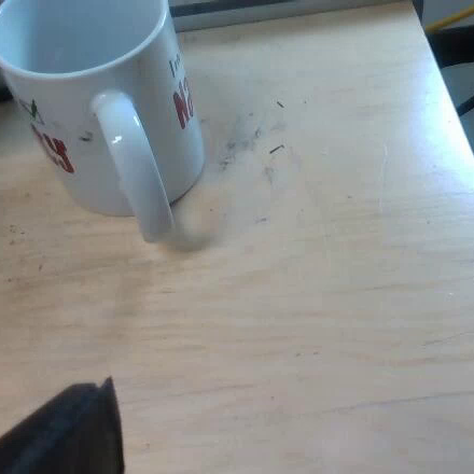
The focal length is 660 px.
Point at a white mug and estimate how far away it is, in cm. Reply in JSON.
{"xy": [112, 145], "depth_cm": 27.8}
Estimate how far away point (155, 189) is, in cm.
28.9
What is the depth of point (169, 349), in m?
0.31
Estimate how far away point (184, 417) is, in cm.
29.2
